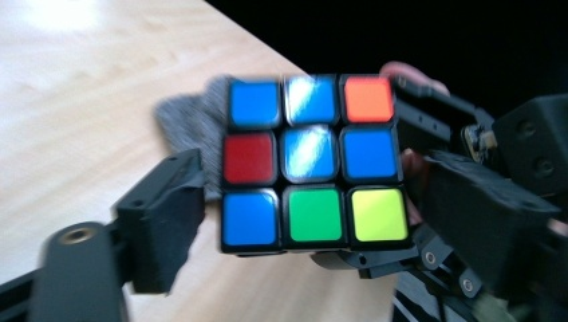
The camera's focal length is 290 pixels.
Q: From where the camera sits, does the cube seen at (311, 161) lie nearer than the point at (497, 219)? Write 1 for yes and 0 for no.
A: 0
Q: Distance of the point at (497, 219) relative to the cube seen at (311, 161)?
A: 4.7 cm
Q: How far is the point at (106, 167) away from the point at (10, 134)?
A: 6.3 cm
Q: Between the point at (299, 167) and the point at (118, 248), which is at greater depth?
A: the point at (299, 167)
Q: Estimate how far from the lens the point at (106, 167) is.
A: 21.7 cm
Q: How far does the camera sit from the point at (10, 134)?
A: 20.0 cm
